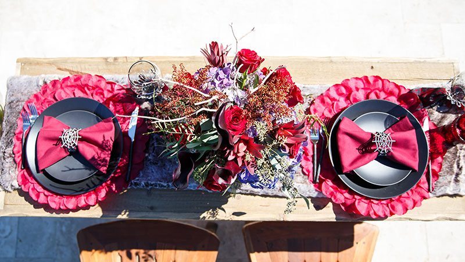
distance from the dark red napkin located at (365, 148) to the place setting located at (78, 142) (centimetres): 76.2
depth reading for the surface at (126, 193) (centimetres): 117.2
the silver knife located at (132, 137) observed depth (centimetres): 113.7
